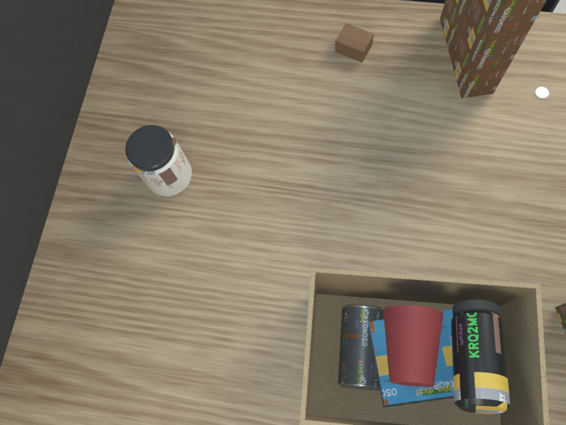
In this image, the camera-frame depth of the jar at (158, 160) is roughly 847 millimetres.
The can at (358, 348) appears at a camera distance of 787 millimetres.
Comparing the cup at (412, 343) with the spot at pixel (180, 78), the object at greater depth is the spot at pixel (180, 78).
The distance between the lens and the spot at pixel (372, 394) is 826 millimetres.
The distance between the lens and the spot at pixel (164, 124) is 1008 millimetres.
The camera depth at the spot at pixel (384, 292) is 820 millimetres.
